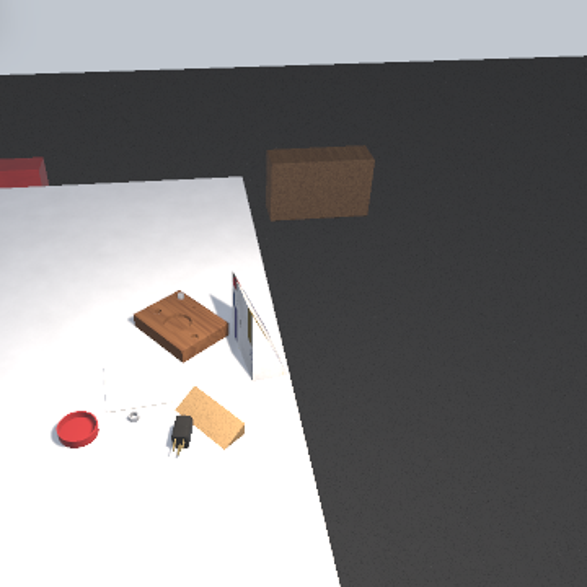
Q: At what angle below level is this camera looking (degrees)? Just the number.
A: 37
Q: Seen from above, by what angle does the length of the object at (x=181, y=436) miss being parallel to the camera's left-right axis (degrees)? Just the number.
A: 88
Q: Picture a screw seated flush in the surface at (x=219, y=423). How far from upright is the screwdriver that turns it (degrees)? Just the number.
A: 28
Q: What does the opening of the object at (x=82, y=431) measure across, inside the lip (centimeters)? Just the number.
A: 5.6
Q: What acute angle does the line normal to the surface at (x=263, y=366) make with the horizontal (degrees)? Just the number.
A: 0
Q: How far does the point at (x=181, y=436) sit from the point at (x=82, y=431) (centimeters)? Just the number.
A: 16.1
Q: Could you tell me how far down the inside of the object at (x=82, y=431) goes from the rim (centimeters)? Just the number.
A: 1.1
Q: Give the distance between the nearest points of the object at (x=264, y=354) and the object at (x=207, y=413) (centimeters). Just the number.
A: 8.8
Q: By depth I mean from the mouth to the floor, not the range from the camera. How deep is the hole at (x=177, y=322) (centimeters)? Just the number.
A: 0.7
